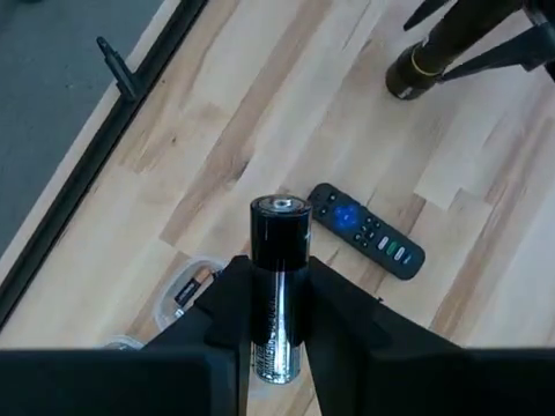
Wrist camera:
Tell me the distance from the viewpoint to the black battery at pixel (279, 277). In cm, please. A rough figure will do. Reply in plain English.
9 cm or so.
I want to know how far the spot at pixel (253, 61) is from the camera. In cm, please. A rough figure will do. Reply in plain English.
Around 44 cm.
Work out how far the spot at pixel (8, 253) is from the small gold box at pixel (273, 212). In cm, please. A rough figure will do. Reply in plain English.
I can't find the small gold box in this picture.
